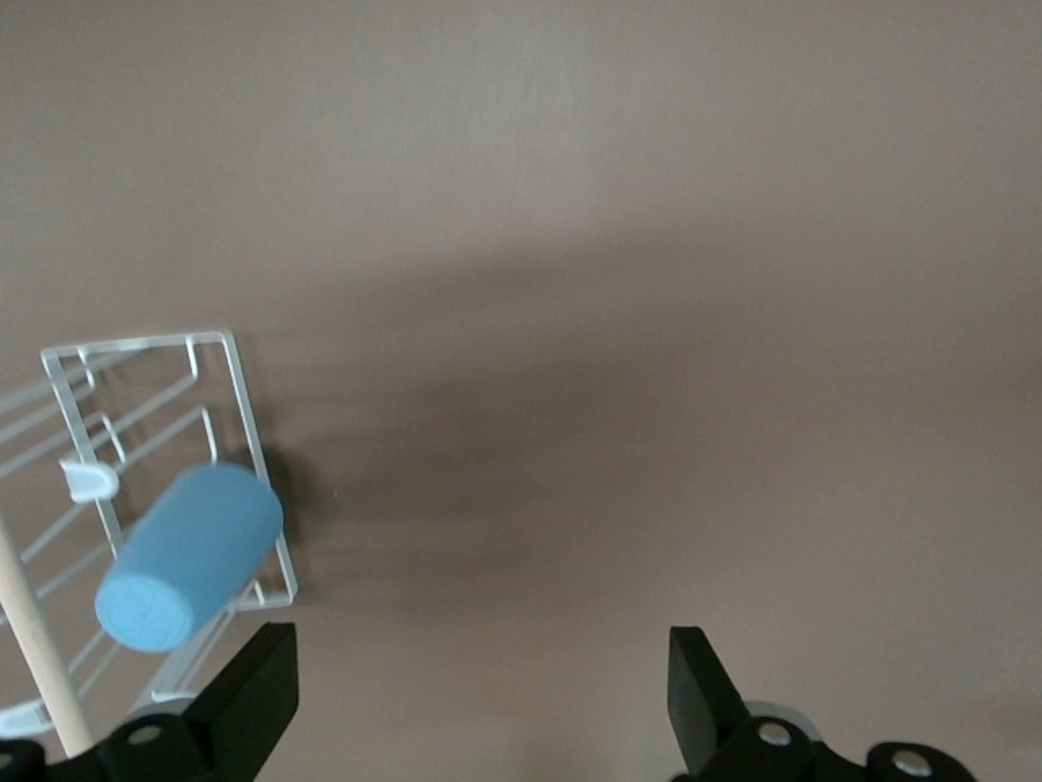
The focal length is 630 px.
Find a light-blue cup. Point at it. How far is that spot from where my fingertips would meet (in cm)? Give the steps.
Where the fingertips would meet: at (486, 636), depth ≈ 16.4 cm
Light-blue cup: at (207, 533), depth ≈ 38.7 cm
Forward = object depth - fingertip depth = 38.7 - 16.4 = 22.3 cm
Right of the fingertips ≈ -18.6 cm
Down from the fingertips ≈ 2.1 cm
Distance = sqrt(forward^2 + right^2 + down^2) = sqrt(22.3^2 + (-18.6)^2 + 2.1^2) = 29.1 cm
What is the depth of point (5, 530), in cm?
31.7
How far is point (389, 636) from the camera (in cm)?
54.5
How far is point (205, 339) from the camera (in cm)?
45.3
